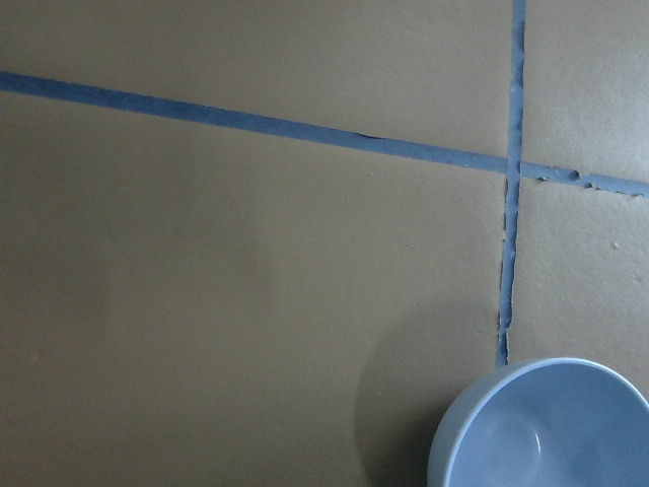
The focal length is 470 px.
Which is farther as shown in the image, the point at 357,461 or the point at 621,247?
the point at 621,247

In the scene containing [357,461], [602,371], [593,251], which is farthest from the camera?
[593,251]

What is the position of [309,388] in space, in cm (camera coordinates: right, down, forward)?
(-0.8, 7.9, 26.2)

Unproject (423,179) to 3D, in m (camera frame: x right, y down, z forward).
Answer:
(0.060, -0.041, 0.286)

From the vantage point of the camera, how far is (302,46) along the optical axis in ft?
0.899

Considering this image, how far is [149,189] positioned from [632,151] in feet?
1.036

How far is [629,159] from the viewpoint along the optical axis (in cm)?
32.3

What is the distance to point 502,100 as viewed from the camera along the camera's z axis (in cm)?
30.2

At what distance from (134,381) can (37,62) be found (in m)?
0.171

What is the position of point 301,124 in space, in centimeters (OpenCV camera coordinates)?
(-1.3, -7.0, 27.1)

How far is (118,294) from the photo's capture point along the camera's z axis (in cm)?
24.3

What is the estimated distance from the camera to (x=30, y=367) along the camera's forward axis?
0.758 feet

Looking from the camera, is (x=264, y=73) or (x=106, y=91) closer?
(x=106, y=91)

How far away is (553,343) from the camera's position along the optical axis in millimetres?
300

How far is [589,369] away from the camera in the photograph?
244 millimetres

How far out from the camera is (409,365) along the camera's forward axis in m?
0.276

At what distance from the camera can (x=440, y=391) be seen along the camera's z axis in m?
0.280

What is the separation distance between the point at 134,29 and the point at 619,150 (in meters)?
0.315

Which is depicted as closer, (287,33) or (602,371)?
(602,371)

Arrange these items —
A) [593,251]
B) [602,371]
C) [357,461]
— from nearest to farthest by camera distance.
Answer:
[602,371]
[357,461]
[593,251]

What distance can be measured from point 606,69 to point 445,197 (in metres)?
0.155

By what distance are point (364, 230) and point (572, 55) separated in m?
0.192

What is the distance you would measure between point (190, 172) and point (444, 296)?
0.537ft
